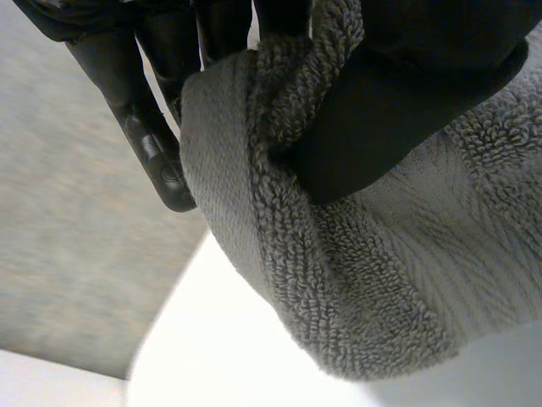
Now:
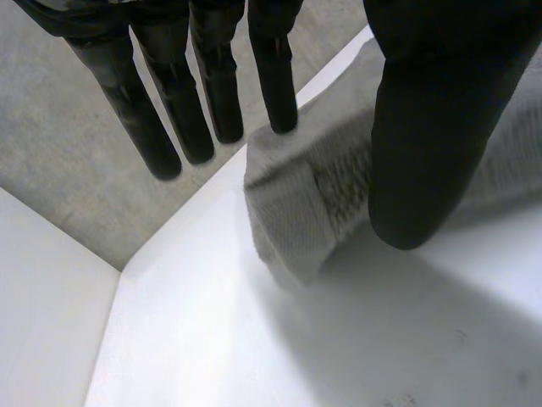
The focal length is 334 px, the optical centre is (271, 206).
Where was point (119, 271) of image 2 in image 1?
[122, 379]
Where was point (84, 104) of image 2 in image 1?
[28, 204]
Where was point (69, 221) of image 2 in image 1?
[47, 344]
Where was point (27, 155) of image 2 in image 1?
out of view
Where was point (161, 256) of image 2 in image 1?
[173, 362]
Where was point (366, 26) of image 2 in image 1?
hidden
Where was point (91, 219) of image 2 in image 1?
[73, 331]
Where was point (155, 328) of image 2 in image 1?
out of view
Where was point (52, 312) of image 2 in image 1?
out of view
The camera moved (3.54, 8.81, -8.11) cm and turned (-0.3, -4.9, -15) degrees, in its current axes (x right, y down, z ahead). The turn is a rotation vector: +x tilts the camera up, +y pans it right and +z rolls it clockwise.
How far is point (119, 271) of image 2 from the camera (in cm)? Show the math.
Same point in image 1: (122, 379)
Lens distortion: small
With the camera's turn undone = (122, 379) rotated by (0.3, 4.9, 15) degrees = (118, 331)
Parallax in y = 331 - 271 = 60 px
Pixels from centre = 331 - 206 = 125 px
Depth = (focal length * move down - pixels from centre * move ahead) / parallax = (334 * 8.81 - 125 * (-8.11)) / 60 = (2942.54 - (-1013.75)) / 60 = 3956.29 / 60 = 65.9 cm
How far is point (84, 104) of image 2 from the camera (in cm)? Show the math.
Same point in image 1: (28, 204)
Lens distortion: small
With the camera's turn undone = (28, 204) rotated by (0.3, 4.9, 15) degrees = (77, 147)
Parallax in y = 147 - 104 = 43 px
Pixels from centre = 147 - 206 = -59 px
Depth = (focal length * move down - pixels from centre * move ahead) / parallax = (334 * 8.81 - (-59) * (-8.11)) / 43 = (2942.54 - 478.49) / 43 = 2464.05 / 43 = 57.3 cm
